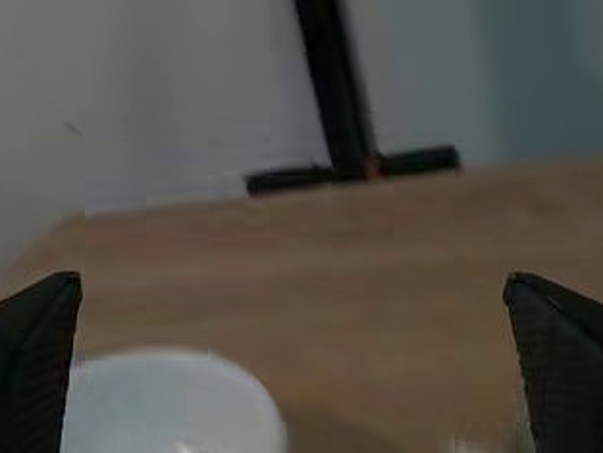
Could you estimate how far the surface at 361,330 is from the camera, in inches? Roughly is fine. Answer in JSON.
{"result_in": 16}
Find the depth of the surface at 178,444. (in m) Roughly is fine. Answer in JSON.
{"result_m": 0.34}
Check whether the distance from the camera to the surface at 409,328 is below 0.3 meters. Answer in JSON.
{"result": false}
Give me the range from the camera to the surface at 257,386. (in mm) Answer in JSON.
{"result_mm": 335}
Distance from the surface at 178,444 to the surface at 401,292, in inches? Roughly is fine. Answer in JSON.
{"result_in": 6}
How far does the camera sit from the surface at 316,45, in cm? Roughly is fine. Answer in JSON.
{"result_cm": 85}
